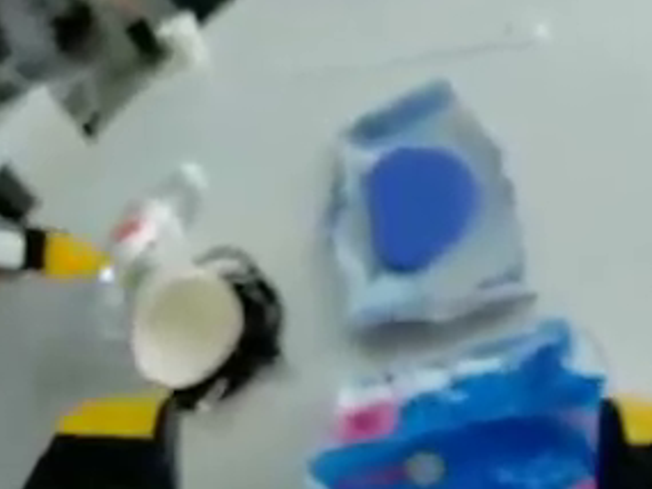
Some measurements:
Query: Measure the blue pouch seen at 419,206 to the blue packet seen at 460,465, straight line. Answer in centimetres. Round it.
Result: Roughly 17 centimeters.
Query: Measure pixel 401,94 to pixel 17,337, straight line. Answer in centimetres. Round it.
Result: Roughly 50 centimeters.
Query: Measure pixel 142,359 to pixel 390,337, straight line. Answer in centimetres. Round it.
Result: Roughly 15 centimeters.
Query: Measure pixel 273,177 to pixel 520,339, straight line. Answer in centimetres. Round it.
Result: Roughly 28 centimeters.
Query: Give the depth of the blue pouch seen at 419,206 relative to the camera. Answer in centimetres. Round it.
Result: Roughly 32 centimeters.
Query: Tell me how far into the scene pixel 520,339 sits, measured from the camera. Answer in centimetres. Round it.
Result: That's 24 centimeters.
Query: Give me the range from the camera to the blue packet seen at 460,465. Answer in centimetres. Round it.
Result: 20 centimeters from the camera.
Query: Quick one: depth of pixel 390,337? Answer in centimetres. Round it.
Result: Looks like 28 centimeters.
